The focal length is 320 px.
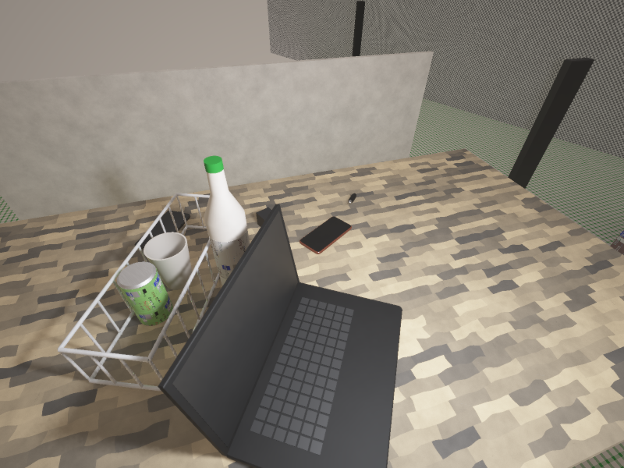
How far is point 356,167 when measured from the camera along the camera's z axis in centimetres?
111.5

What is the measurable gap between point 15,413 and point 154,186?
93.3cm

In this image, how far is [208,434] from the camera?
417 millimetres

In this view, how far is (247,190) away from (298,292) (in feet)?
1.45

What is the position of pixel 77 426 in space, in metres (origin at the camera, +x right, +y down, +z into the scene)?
(-0.368, 0.301, 0.500)

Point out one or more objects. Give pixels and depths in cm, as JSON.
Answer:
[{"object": "cup", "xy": [172, 266], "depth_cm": 64.5}, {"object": "bottle", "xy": [224, 220], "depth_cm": 57.4}, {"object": "can", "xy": [145, 292], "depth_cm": 57.2}, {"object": "phone", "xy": [325, 235], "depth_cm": 83.3}]

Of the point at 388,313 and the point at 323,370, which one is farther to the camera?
the point at 388,313

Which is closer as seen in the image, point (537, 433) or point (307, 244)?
point (537, 433)

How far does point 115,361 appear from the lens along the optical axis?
0.58m

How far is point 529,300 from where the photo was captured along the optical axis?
2.270 feet

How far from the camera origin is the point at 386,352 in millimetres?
586

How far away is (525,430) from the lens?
1.647 ft

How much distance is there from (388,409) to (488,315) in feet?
1.01

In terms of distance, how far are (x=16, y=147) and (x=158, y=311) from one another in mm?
925

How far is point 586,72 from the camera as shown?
5.785ft

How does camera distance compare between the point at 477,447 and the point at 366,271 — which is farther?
the point at 366,271

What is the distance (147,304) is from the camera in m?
0.59

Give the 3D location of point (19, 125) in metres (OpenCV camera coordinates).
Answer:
(-0.940, -0.347, 1.024)
